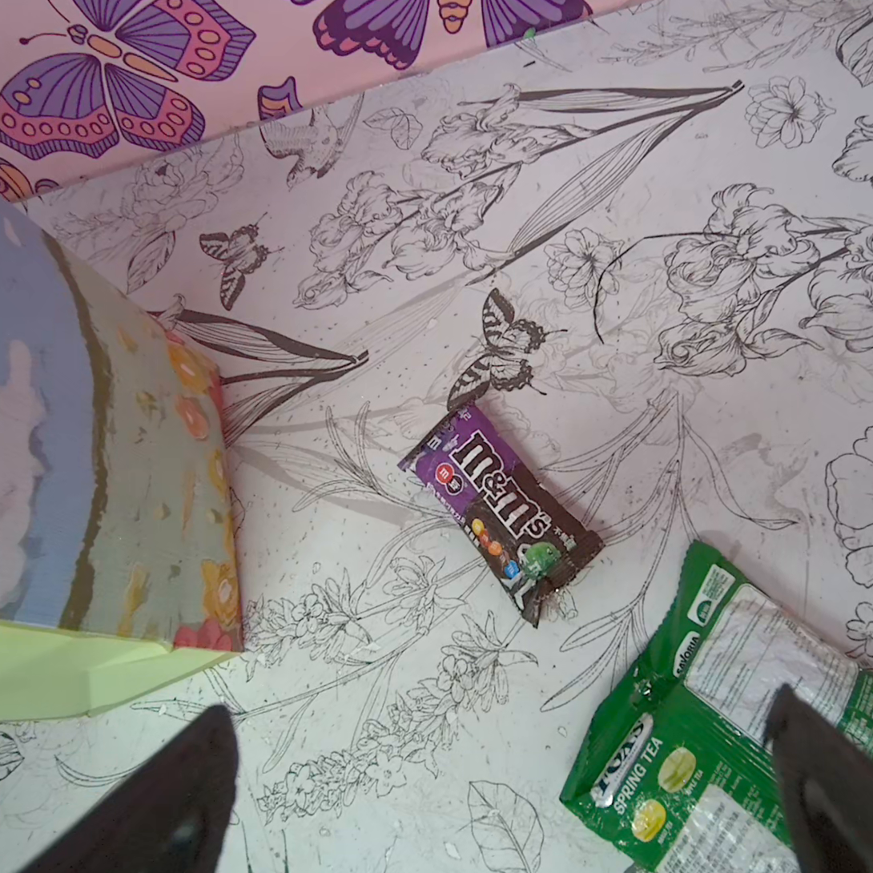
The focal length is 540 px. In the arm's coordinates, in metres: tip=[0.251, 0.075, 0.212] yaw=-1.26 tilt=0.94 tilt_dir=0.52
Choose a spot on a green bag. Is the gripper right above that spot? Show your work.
Green bag: pixel (732, 721)
Where the gripper would land: (608, 719)
Gap right in the picture ≈ 0.054 m
Gap up in the picture ≈ 0.001 m
Picture right, in the arm's axes = (cos(yaw), sin(yaw)) = (cos(-1.26), sin(-1.26)) = (0.306, -0.952)
Picture up, in the arm's axes = (-sin(yaw), cos(yaw)) = (0.952, 0.306)
Move = gap right · picture right + gap up · picture up = 0.054 · (0.306, -0.952) + 0.001 · (0.952, 0.306) = (0.017, -0.051) m
Target = tip + move = (0.251, 0.075) + (0.017, -0.051) = (0.268, 0.024) m
Length of the move = √(0.017² + (-0.051)²) = 0.054 m
Lined up (within 0.02 m)? 0.054 ≥ 0.02, so no
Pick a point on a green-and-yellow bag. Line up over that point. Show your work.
Green-and-yellow bag: pixel (727, 658)
Where the gripper would land: (608, 719)
Gap right in the picture ≈ 0.056 m
Gap up in the picture ≈ 0.024 m
Picture right, in the arm's axes = (cos(yaw), sin(yaw)) = (cos(-1.26), sin(-1.26)) = (0.306, -0.952)
Picture up, in the arm's axes = (-sin(yaw), cos(yaw)) = (0.952, 0.306)
Move = gap right · picture right + gap up · picture up = 0.056 · (0.306, -0.952) + 0.024 · (0.952, 0.306) = (0.040, -0.046) m
Target = tip + move = (0.251, 0.075) + (0.040, -0.046) = (0.291, 0.029) m
Length of the move = √(0.040² + (-0.046)²) = 0.061 m
Lined up to begin with (within 0.02 m)? 0.061 ≥ 0.02, so no
